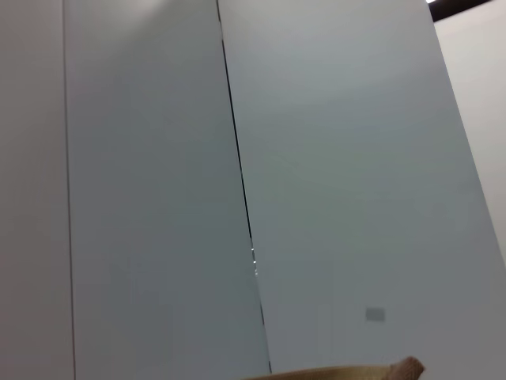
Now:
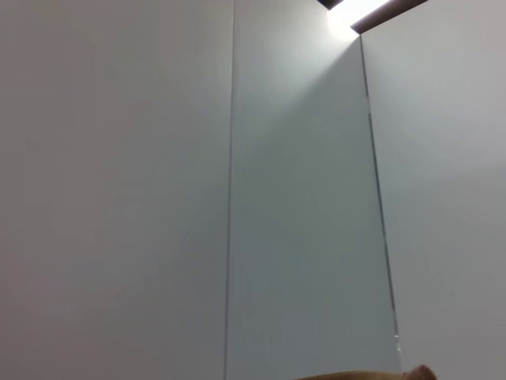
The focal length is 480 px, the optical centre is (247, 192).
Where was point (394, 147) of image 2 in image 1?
[247, 75]
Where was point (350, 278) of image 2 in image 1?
[207, 210]
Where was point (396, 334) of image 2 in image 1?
[253, 261]
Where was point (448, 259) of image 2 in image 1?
[299, 185]
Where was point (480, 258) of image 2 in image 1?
[326, 183]
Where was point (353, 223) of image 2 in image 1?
[208, 154]
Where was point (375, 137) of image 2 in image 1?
[229, 64]
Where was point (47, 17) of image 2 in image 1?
out of view
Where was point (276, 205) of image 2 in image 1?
[124, 135]
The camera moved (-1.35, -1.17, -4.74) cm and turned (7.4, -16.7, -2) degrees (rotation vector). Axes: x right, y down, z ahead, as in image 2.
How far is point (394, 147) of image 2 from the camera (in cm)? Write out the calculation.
In image 1: (247, 75)
Lens distortion: small
Without the rotation = (247, 75) rotated by (-7.4, 16.7, 2) degrees = (393, 138)
Disparity in y = 138 - 147 = -9 px, too small to triangulate
Depth by eye ≈ 100.7 cm
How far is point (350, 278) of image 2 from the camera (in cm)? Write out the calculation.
In image 1: (207, 210)
Lens distortion: small
Without the rotation = (207, 210) rotated by (-7.4, 16.7, 2) degrees = (347, 275)
Disparity in x = 347 - 350 = -3 px, too small to triangulate
Depth by eye ≈ 82.0 cm
